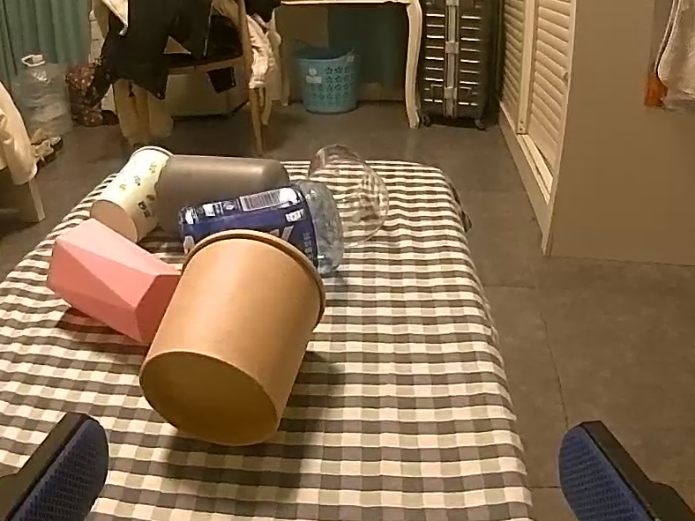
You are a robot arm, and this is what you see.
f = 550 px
The brown cup at column 220, row 365 lies at a distance from the paper cup at column 127, row 206 of about 9.7 inches.
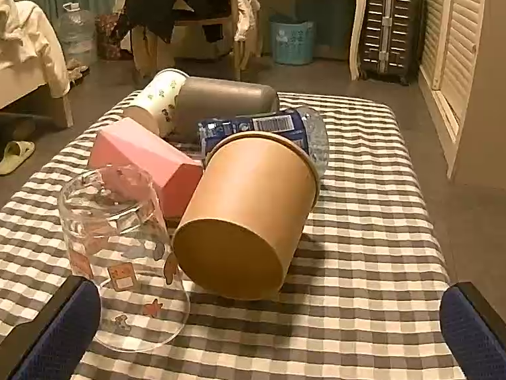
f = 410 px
The brown cup at column 240, row 228 lies at a distance from the paper cup at column 152, row 108 of about 9.8 inches.
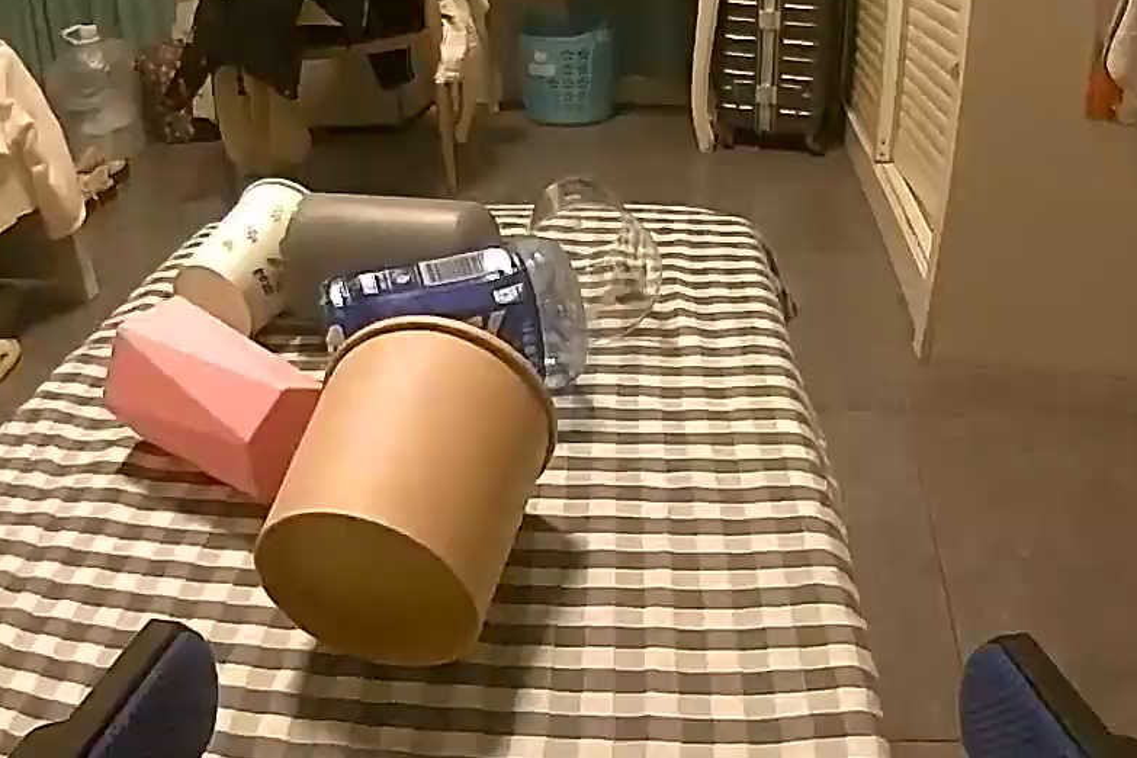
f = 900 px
The white cup at column 233, row 280 lies at a distance from the brown cup at column 394, row 516 of about 9.6 inches.
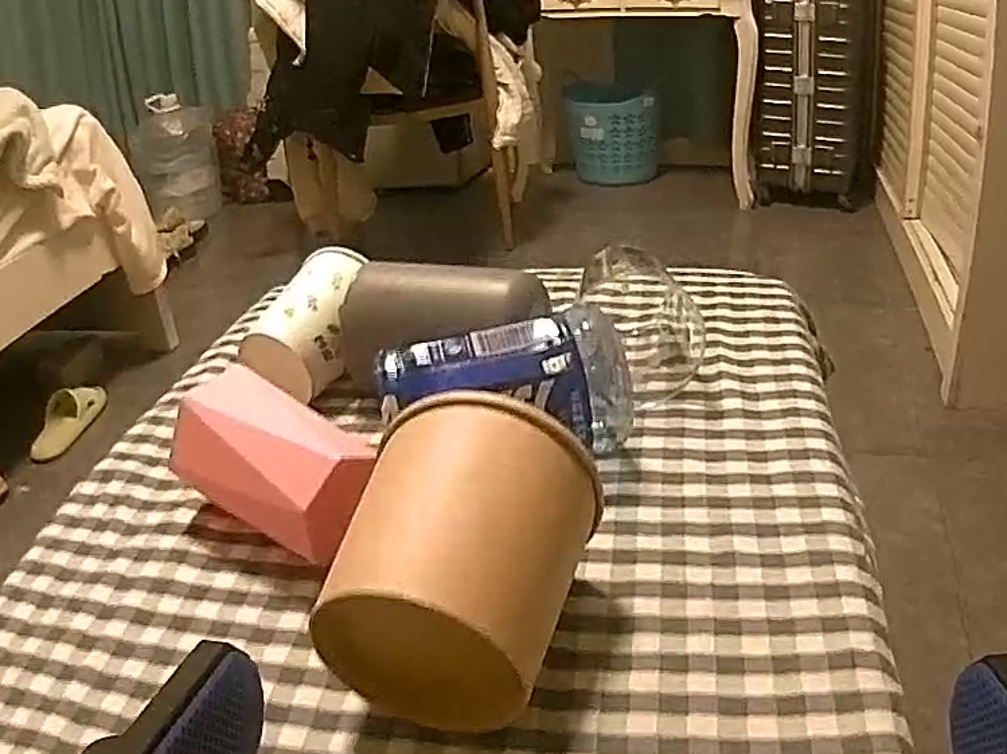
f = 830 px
The brown cup at column 449, row 581 lies at a distance from the white cup at column 292, row 344 of about 9.5 inches.
